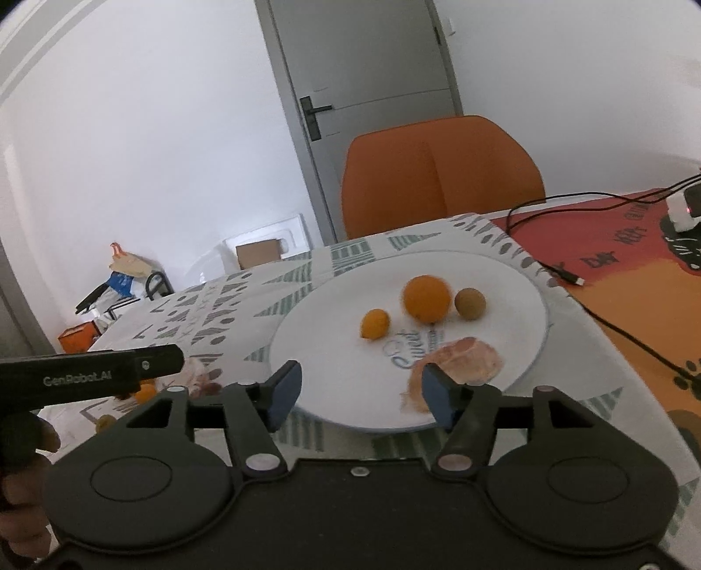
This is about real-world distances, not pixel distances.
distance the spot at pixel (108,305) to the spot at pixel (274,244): 47.5 in
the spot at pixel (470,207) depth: 28.9 in
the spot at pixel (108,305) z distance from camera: 64.5 in
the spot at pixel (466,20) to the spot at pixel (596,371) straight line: 60.5 in
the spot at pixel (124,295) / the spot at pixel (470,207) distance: 75.2 in
